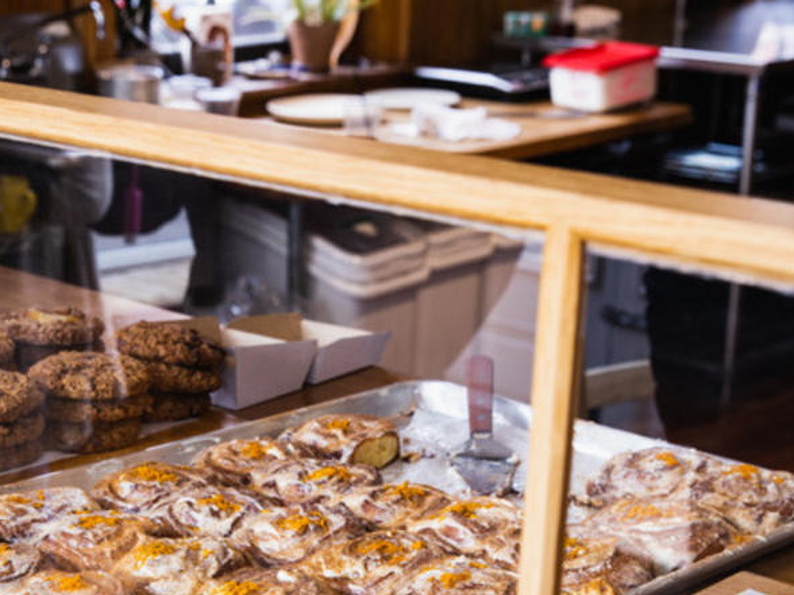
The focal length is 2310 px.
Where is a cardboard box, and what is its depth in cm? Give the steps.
Location: (327, 342)
Endpoints: (231, 321), (380, 359)
Span in the image = sqrt((380 - 231)^2 + (359 - 321)^2) = 154 px
Physical span ≈ 12.2 cm
Depth = focal length * physical span / span in the image = 2310 * 12.2 / 154 = 183.0 cm
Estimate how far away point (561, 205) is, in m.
0.985
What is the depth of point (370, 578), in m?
1.393
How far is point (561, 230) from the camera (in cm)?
98.6
